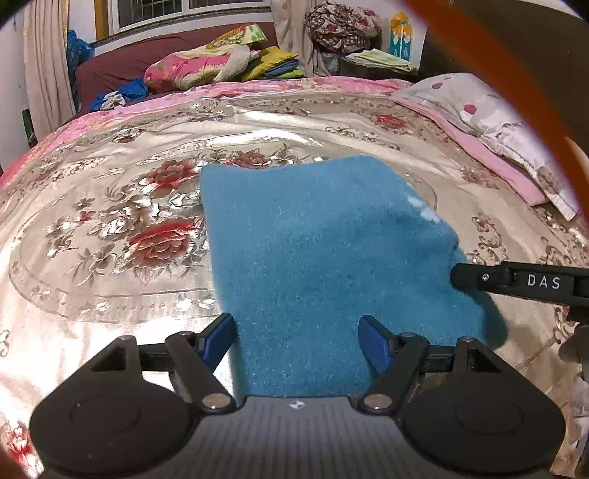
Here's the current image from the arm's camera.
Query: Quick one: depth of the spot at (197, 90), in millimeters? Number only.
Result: 903
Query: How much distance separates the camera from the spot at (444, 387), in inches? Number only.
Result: 2.4
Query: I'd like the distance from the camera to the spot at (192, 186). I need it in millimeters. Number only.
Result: 380
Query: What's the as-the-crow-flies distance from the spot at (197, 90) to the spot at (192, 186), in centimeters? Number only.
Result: 80.2
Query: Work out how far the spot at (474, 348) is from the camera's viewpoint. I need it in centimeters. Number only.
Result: 8.2
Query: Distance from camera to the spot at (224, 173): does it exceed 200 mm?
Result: yes
